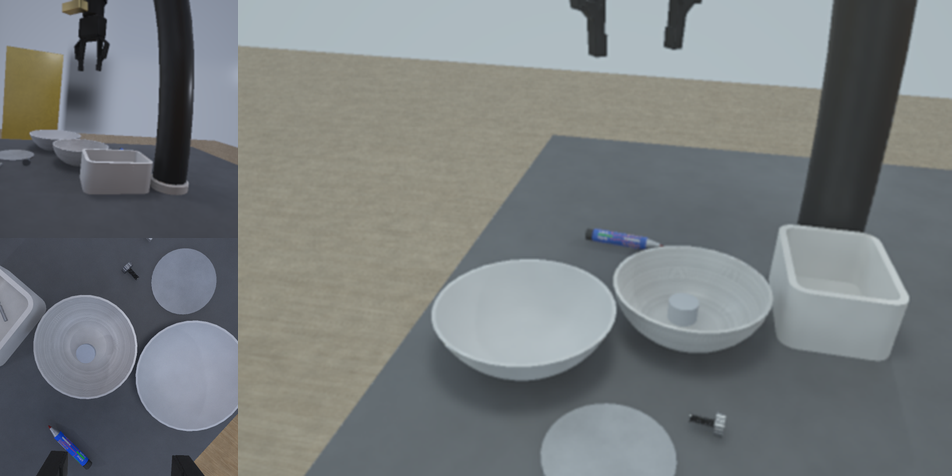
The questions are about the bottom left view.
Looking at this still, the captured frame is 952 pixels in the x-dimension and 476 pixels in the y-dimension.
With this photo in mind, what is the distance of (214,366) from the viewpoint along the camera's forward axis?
0.41m

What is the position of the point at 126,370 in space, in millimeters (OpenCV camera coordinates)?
(12, 20, 374)

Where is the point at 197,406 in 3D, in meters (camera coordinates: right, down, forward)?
(0.130, 0.082, 0.407)

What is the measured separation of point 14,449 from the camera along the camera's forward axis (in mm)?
427

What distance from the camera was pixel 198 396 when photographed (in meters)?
0.41

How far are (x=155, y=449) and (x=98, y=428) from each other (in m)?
0.11

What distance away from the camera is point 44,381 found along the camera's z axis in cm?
41.5

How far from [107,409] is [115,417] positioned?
2.1cm

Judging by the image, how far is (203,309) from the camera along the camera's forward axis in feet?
1.33

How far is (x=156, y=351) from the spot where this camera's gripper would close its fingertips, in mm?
265

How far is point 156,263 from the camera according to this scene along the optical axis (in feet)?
1.30

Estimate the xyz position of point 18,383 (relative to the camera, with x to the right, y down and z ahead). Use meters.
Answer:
(-0.178, 0.047, 0.414)

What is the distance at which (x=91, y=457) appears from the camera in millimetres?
431

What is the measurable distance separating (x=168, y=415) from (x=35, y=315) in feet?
0.86

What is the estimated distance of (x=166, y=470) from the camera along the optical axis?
0.44m

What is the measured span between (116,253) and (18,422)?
1.104ft

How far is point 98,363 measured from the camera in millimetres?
409

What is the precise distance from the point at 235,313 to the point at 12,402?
16.16 inches

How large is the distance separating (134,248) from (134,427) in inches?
11.85
